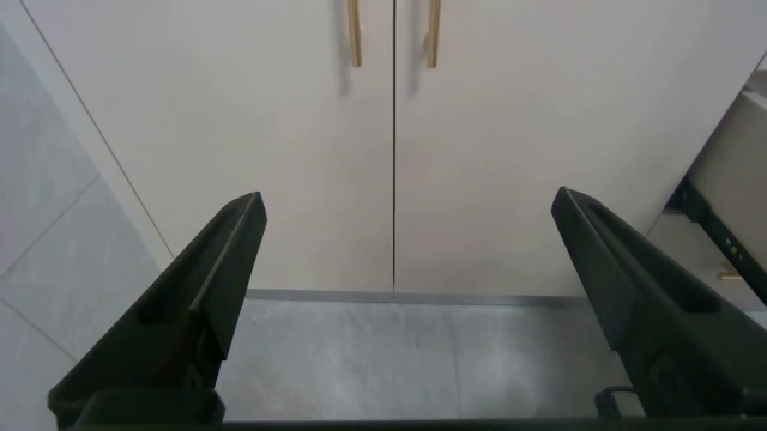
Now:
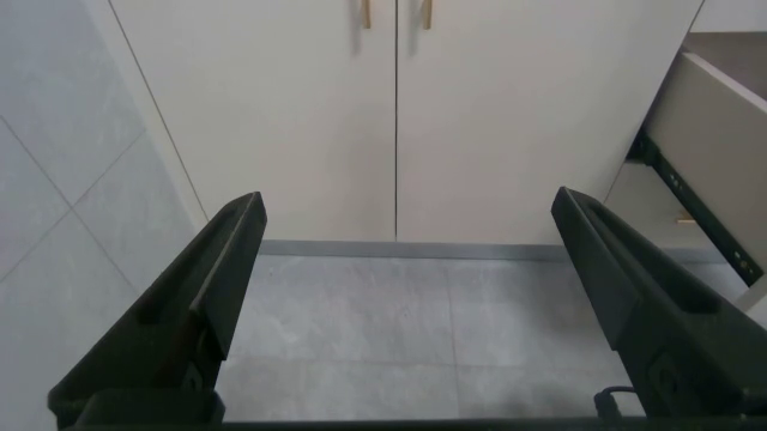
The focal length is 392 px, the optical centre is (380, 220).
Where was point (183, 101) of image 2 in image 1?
[141, 144]
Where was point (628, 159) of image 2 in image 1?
[667, 209]
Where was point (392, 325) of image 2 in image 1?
[390, 385]
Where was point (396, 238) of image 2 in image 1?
[393, 289]
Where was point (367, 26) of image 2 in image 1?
[358, 65]
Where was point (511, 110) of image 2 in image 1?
[531, 157]
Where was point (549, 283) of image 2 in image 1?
[566, 334]
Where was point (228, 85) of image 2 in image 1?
[192, 127]
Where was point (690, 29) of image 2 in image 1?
[758, 66]
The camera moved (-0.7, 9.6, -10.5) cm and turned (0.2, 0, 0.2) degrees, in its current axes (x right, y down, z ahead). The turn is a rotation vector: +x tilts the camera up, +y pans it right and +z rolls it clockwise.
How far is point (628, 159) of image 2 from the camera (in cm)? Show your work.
Same point in image 1: (667, 209)
Lens distortion: small
Without the rotation = (667, 209) rotated by (-0.2, 0, -0.2) degrees = (667, 209)
Parallax in y = 209 − 159 = 50 px
Pixels from centre = 209 − 220 = -11 px
Depth = (focal length × move down − pixels from centre × move ahead) ÷ parallax = (392 × 9.6 − (-11) × (-10.5)) ÷ 50 = (3763.2 − 115.5) ÷ 50 = 3647.7 ÷ 50 = 73.0 cm
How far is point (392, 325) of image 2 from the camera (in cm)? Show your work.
Same point in image 1: (390, 385)
Lens distortion: small
Without the rotation = (390, 385) rotated by (-0.2, 0, -0.2) degrees = (391, 387)
Parallax in y = 387 − 325 = 62 px
Pixels from centre = 387 − 220 = 167 px
Depth = (focal length × move down − pixels from centre × move ahead) ÷ parallax = (392 × 9.6 − 167 × (-10.5)) ÷ 62 = (3763.2 − (-1753.5)) ÷ 62 = 5516.7 ÷ 62 = 89.0 cm
